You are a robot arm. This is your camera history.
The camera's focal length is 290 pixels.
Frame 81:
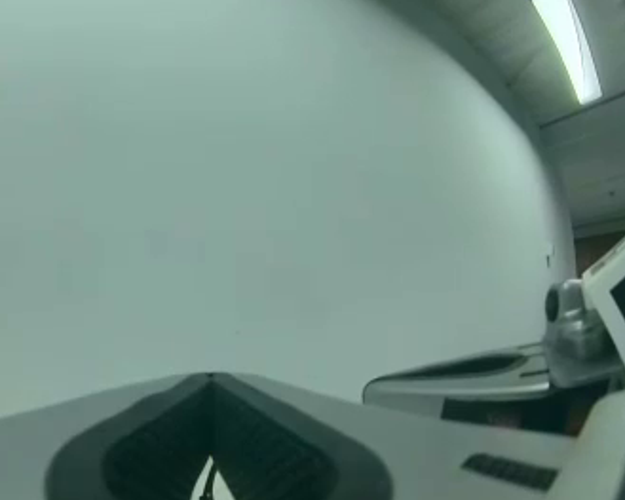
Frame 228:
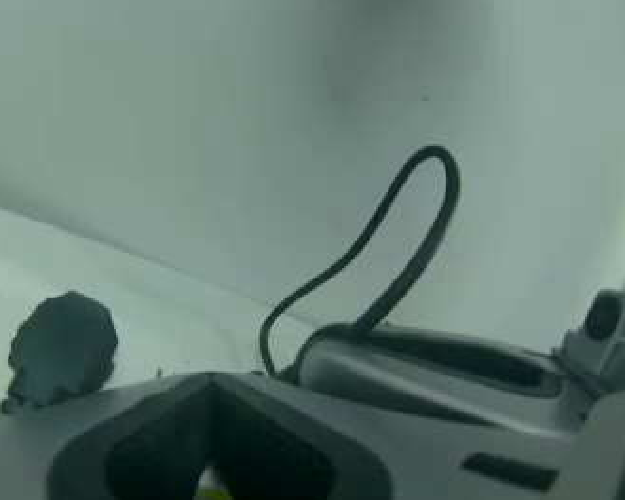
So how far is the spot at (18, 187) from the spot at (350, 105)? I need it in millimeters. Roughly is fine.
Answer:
250 mm
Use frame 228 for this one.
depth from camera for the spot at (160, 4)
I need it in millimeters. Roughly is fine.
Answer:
119 mm
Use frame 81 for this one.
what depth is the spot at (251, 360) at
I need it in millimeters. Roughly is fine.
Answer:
418 mm
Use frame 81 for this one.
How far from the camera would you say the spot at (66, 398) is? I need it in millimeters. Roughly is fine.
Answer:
247 mm
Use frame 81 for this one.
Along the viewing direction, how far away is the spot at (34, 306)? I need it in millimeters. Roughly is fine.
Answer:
232 mm
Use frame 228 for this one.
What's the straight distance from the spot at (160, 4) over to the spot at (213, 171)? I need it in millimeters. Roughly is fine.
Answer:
115 mm
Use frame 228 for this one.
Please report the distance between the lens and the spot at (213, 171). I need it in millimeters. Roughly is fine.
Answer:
187 mm
